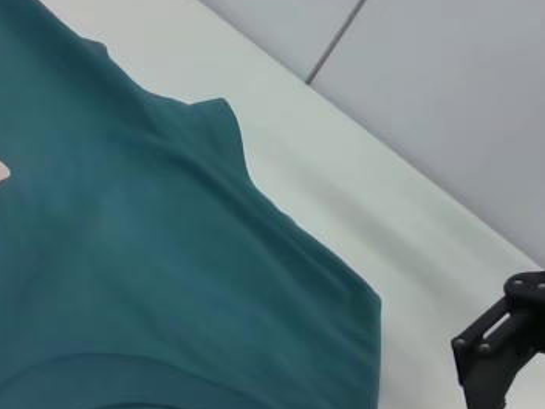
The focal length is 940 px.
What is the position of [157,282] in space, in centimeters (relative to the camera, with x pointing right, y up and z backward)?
(-5.2, -3.5, -42.5)

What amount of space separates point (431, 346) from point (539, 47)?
0.366 m

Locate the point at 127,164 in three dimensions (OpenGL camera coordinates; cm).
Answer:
(-7.8, 2.1, -50.6)

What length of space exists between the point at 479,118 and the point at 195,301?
487 millimetres

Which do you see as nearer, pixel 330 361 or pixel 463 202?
pixel 330 361

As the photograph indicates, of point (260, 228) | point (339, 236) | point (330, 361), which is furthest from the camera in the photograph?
point (339, 236)

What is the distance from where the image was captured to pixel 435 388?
1.699 feet

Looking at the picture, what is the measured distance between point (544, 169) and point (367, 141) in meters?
0.155

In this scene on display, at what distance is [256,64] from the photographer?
0.840m

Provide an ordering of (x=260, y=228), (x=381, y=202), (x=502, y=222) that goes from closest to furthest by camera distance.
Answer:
(x=260, y=228) < (x=381, y=202) < (x=502, y=222)

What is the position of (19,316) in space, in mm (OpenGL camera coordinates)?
(-93, -41, -345)

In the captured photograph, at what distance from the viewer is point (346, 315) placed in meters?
0.513

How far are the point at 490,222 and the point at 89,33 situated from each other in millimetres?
413

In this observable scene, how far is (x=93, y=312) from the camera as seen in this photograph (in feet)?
1.234

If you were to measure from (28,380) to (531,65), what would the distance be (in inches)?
24.37

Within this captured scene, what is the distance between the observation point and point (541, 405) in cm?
59.1

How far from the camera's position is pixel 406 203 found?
76.4cm

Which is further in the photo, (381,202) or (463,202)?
(463,202)

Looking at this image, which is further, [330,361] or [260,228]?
[260,228]

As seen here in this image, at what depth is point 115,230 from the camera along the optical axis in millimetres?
442

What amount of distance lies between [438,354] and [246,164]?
17.1 centimetres

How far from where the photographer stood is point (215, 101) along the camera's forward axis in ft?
2.082

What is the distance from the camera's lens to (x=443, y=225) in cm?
77.4
